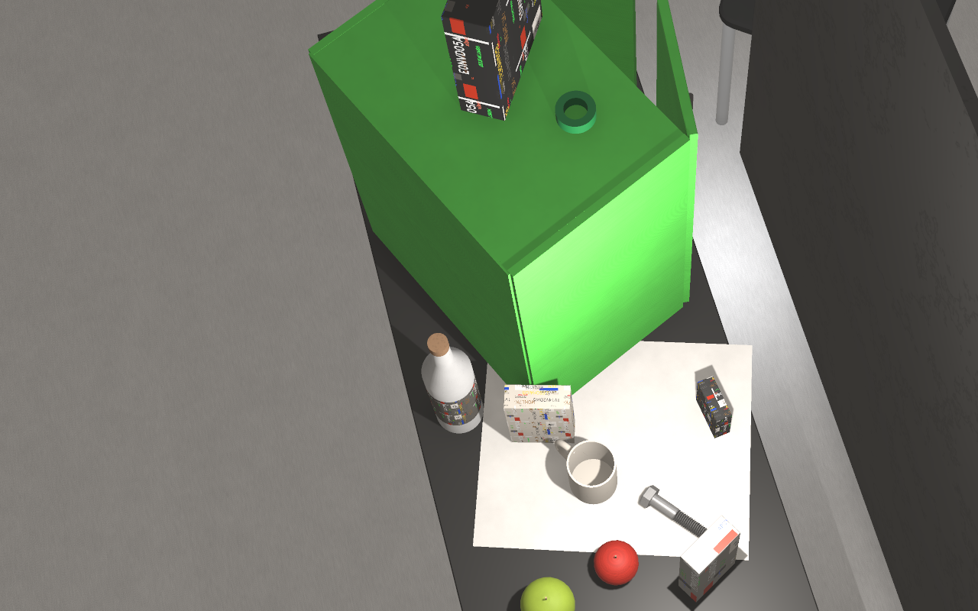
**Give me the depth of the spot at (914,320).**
2.73 m

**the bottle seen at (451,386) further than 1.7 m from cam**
yes

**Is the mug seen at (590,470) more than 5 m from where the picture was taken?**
no

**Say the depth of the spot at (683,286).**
2.63 m

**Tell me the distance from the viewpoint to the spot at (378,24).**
2.29 m

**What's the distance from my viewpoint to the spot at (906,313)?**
2.77 m

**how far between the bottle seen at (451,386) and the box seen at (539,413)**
0.14 m

